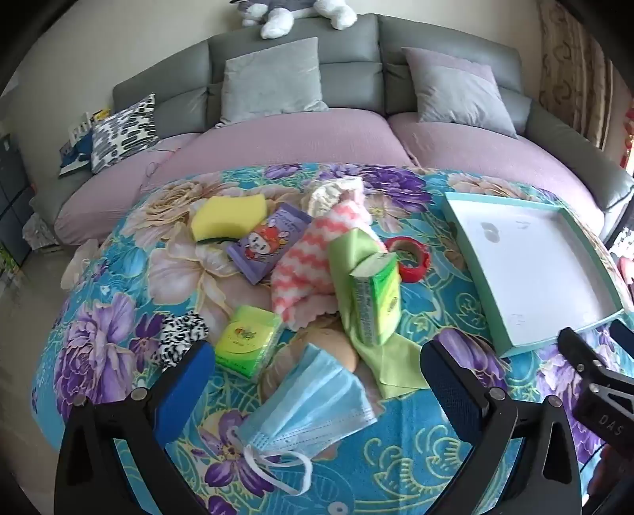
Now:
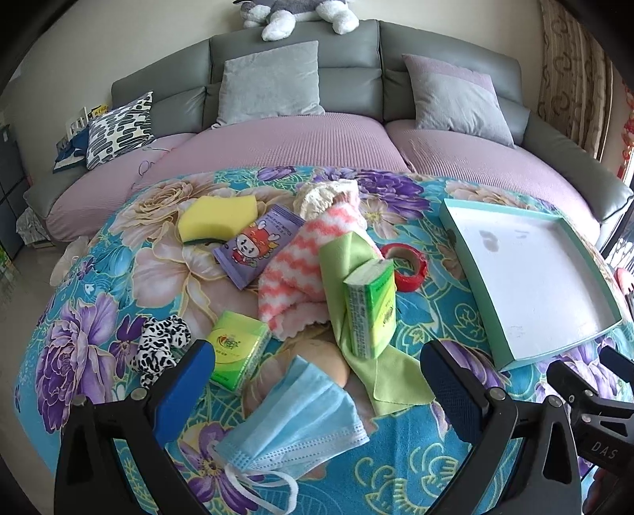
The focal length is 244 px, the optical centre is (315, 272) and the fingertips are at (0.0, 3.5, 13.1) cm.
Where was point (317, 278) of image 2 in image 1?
[326, 272]
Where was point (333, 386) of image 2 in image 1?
[343, 370]
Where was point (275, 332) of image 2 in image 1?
[288, 323]
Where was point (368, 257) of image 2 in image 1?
[373, 251]
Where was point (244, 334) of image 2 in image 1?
[259, 325]
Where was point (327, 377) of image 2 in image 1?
[337, 362]
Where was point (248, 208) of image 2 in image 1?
[258, 207]
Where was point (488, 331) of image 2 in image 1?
[489, 319]
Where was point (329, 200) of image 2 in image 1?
[335, 197]
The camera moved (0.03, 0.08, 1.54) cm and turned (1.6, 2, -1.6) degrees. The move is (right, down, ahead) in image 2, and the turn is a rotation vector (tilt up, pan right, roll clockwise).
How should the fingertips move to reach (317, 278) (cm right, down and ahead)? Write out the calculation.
In image 1: (326, 272)
Lens distortion: small
With the camera's turn undone = (326, 272) rotated by (-1.6, -2, 1.6) degrees = (317, 279)
Disparity in y = 279 - 278 = 1 px, too small to triangulate
Depth ≈ 19.4 cm
Right of the camera = (x - centre x) * depth / focal length = (317 - 315) * 19.4 / 244 = 0.2 cm
Down from the camera = (y - centre y) * depth / focal length = (278 - 272) * 19.4 / 244 = 0.5 cm
From the fingertips = (right, down, depth) - fingertips = (0.2, 0.5, 19.4) - (0.0, 3.5, 13.1) = (0.2, -3.0, 6.3) cm
Between the fingers? no
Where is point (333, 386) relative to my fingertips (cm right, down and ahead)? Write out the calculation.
In image 1: (343, 370)
Lens distortion: small
With the camera's turn undone = (343, 370) rotated by (-1.6, -2, 1.6) degrees = (332, 378)
Disparity in y = 378 - 386 = -8 px, too small to triangulate
Depth ≈ 14.3 cm
Right of the camera ≈ 1.1 cm
Down from the camera ≈ 7.2 cm
From the fingertips = (right, down, depth) - fingertips = (1.1, 7.2, 14.3) - (0.0, 3.5, 13.1) = (1.1, 3.7, 1.2) cm
Between the fingers? no
